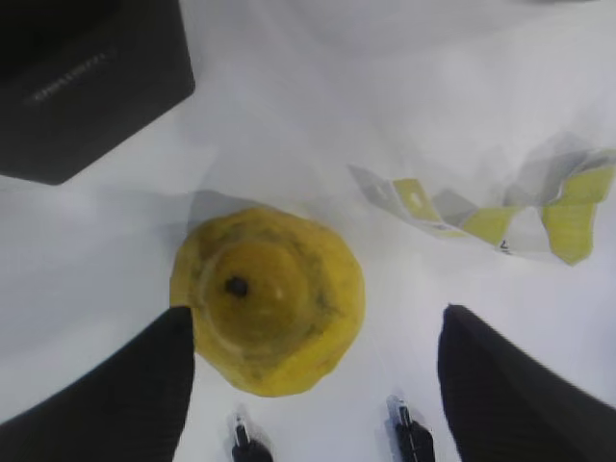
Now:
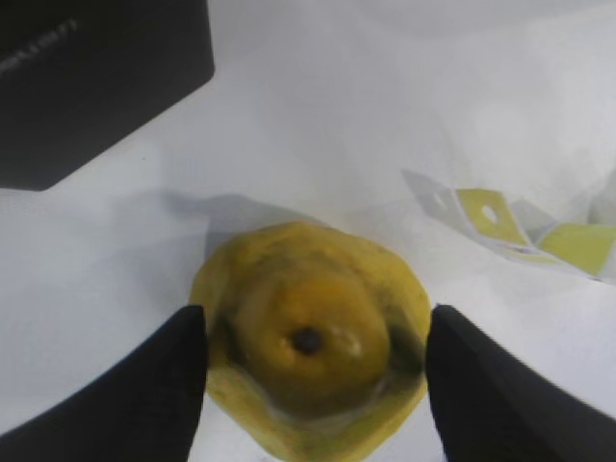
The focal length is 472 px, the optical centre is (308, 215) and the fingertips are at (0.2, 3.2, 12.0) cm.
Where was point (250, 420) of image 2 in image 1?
[215, 356]
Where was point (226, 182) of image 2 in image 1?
[203, 179]
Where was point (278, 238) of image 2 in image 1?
[238, 220]
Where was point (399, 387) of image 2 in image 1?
[323, 329]
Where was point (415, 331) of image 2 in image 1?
[339, 289]
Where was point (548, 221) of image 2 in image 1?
[470, 207]
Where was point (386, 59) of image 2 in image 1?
[333, 75]
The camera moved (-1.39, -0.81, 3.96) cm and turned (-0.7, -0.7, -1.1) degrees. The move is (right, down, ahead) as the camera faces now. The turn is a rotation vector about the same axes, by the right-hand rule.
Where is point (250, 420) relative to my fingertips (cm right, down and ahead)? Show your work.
Same point in image 1: (215, 356)
Lens distortion: small
Corrected for the turn = (215, 356) rotated by (0.7, 0.7, 1.1) degrees = (219, 348)
Disparity in y = 348 - 420 = -72 px
Pixels from centre = 348 - 215 = 133 px
Depth = (focal length * move down - pixels from centre * move ahead) / disparity = (472 * (-0.81) - 133 * 3.96) / (-72) = (-382.32 - 526.68) / (-72) = -909 / (-72) = 12.6 cm
Right of the camera = (x - centre x) * depth / focal length = (250 - 308) * 12.6 / 472 = -1.5 cm
Down from the camera = (y - centre y) * depth / focal length = (420 - 215) * 12.6 / 472 = 5.5 cm
From the fingertips = (right, down, depth) - fingertips = (-1.5, 5.5, 12.6) - (0.2, 3.2, 12.0) = (-1.7, 2.3, 0.6) cm
Between the fingers? no
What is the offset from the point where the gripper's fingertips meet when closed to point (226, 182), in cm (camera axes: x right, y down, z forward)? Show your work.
Same point in image 1: (203, 179)
Lens distortion: small
Corrected for the turn = (203, 179) rotated by (0.7, 0.7, 1.1) degrees = (210, 171)
Disparity in x = 210 - 226 = -16 px
Pixels from centre = 210 - 308 = -98 px
Depth = (focal length * move right - pixels from centre * move ahead) / disparity = (472 * (-1.39) - (-98) * 3.96) / (-16) = (-656.08 - (-388.08)) / (-16) = -268 / (-16) = 16.8 cm
Right of the camera = (x - centre x) * depth / focal length = (226 - 308) * 16.8 / 472 = -2.9 cm
Down from the camera = (y - centre y) * depth / focal length = (182 - 215) * 16.8 / 472 = -1.2 cm
From the fingertips = (right, down, depth) - fingertips = (-2.9, -1.2, 16.8) - (0.2, 3.2, 12.0) = (-3.1, -4.4, 4.8) cm
Between the fingers? no
